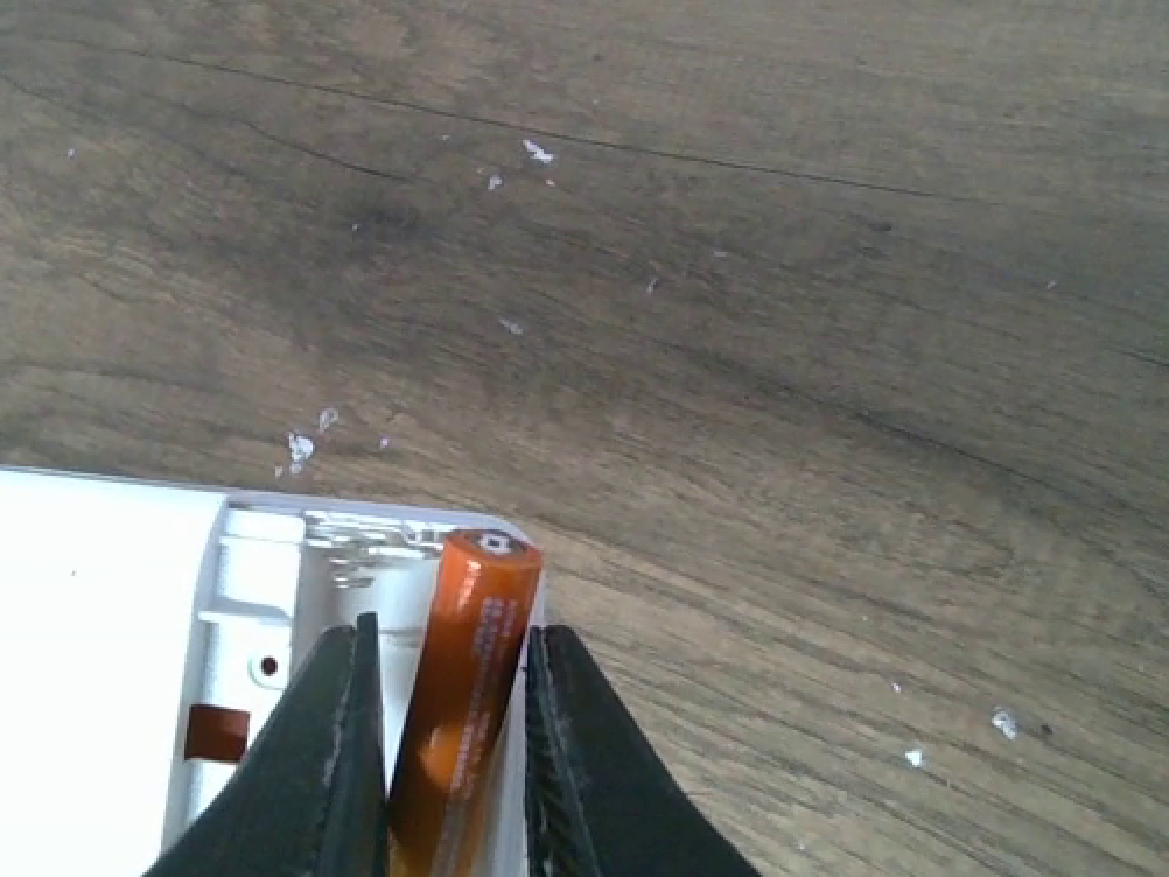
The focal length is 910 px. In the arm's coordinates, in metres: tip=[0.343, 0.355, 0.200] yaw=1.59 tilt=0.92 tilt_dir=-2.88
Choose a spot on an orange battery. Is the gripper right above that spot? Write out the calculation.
Orange battery: pixel (463, 682)
Spot straight below the gripper: (491, 682)
Offset right in the image ≈ 0.001 m
Offset up in the image ≈ -0.001 m
Image right, in the arm's axes = (cos(yaw), sin(yaw)) = (cos(1.59), sin(1.59)) = (-0.019, 1.000)
Image up, in the arm's axes = (-sin(yaw), cos(yaw)) = (-1.000, -0.019)
Move = offset right × image right + offset up × image up = 0.001 × (-0.019, 1.000) + (-0.001) × (-1.000, -0.019) = (0.001, 0.001) m
Goal = tip + move = (0.343, 0.355) + (0.001, 0.001) = (0.344, 0.356) m
Distance to move = √(0.001² + 0.001²) = 0.001 m
Lined up (within 0.02 m)? 0.001 < 0.02, so yes
